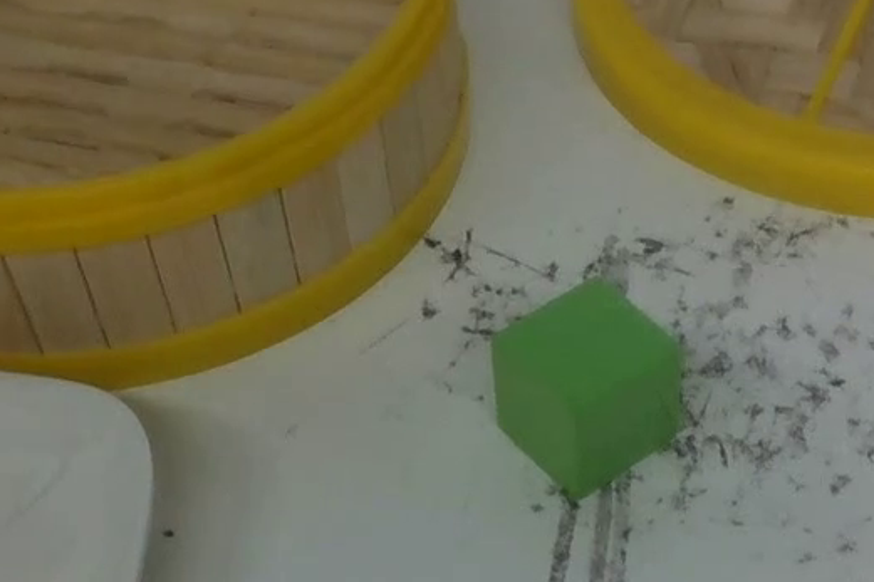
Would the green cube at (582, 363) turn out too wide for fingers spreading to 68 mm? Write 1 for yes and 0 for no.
0
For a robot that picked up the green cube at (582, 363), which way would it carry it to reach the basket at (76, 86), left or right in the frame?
left
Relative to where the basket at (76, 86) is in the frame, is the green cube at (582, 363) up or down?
down
